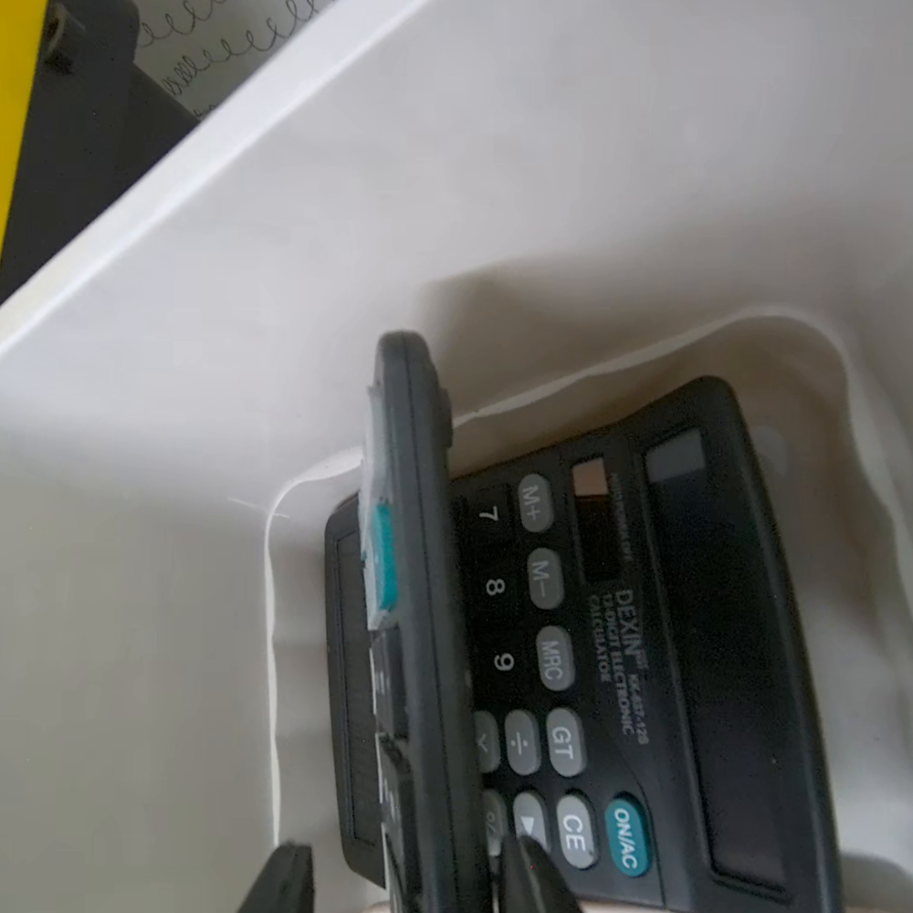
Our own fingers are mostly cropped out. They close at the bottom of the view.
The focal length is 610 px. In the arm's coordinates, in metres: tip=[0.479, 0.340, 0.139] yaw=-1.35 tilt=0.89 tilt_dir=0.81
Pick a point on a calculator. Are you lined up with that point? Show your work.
Calculator: at (640, 720)
Where the gripper would land if lowered straight down: (581, 797)
Offset right in the picture ≈ 0.018 m
Offset up in the picture ≈ 0.019 m
Picture right, in the arm's axes = (cos(yaw), sin(yaw)) = (cos(-1.35), sin(-1.35)) = (0.219, -0.976)
Picture up, in the arm's axes = (-sin(yaw), cos(yaw)) = (0.976, 0.219)
Move = offset right * picture right + offset up * picture up = 0.018 * (0.219, -0.976) + 0.019 * (0.976, 0.219) = (0.022, -0.013) m
New position = tip + move = (0.479, 0.340) + (0.022, -0.013) = (0.501, 0.327) m
Length of the move = sqrt(0.022^2 + (-0.013)^2) = 0.026 m
Lined up (within 0.02 m)? 0.026 >= 0.02, so no
